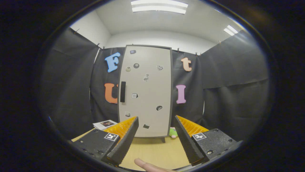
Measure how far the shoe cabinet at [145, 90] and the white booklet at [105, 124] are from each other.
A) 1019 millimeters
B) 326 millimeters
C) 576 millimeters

C)

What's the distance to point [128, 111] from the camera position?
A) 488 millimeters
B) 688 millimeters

A)

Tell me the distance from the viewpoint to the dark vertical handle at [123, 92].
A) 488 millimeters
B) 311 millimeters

A)

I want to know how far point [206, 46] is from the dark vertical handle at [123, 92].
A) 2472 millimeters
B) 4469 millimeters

A)

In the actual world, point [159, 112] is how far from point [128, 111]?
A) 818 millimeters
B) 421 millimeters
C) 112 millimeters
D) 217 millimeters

D)

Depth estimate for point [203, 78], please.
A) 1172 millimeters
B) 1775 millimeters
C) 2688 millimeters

A)

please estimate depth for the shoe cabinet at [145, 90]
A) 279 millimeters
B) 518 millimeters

B)

